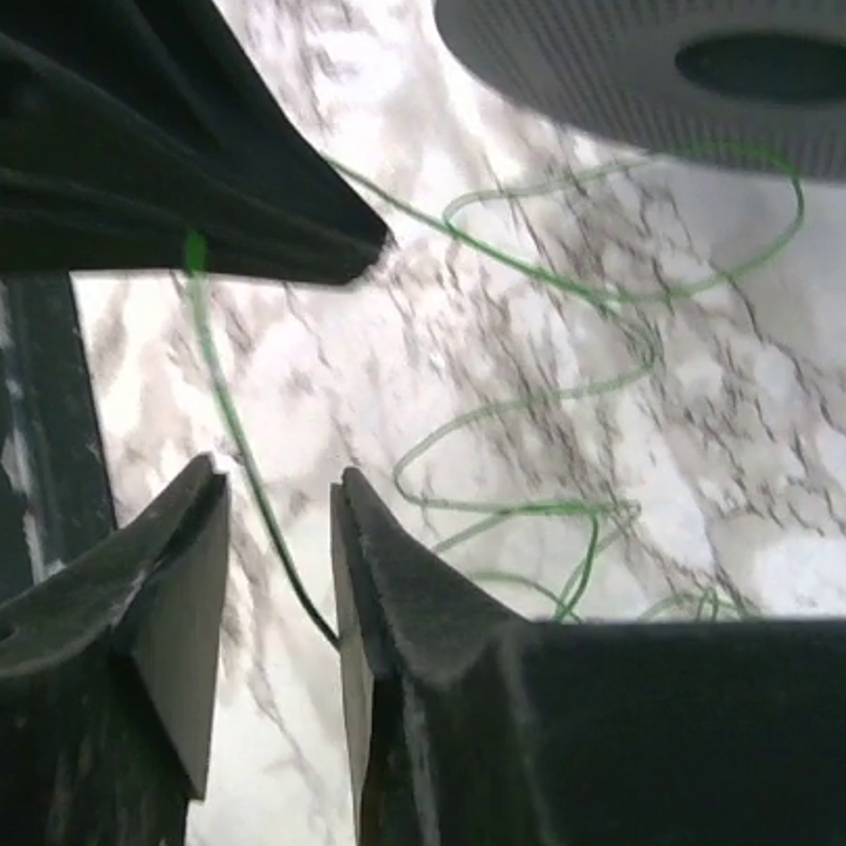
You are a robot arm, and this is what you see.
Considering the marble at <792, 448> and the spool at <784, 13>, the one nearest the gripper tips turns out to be the spool.
